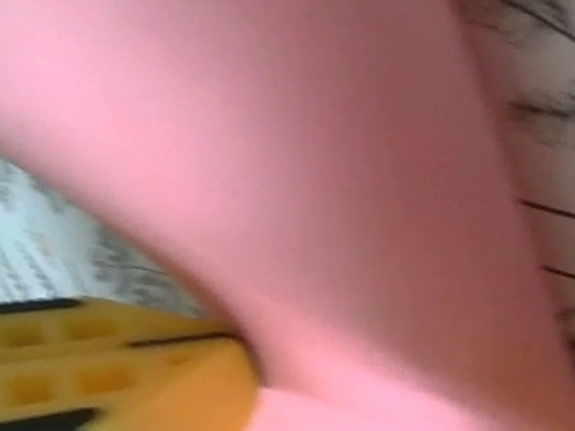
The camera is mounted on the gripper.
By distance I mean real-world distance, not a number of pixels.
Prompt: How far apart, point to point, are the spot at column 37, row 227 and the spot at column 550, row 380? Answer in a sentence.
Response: That's roughly 18.2 cm.

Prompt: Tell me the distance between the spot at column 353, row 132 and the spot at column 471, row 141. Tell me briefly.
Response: Around 1.5 cm, point to point.

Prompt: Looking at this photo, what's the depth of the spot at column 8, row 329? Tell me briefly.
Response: Estimated at 14.5 cm.

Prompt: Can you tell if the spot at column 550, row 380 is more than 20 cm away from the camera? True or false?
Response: False

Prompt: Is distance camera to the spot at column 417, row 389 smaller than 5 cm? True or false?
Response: False

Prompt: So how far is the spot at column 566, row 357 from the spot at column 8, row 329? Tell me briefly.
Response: Around 10.8 cm, point to point.

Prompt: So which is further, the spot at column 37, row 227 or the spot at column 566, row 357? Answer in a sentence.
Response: The spot at column 37, row 227 is more distant.

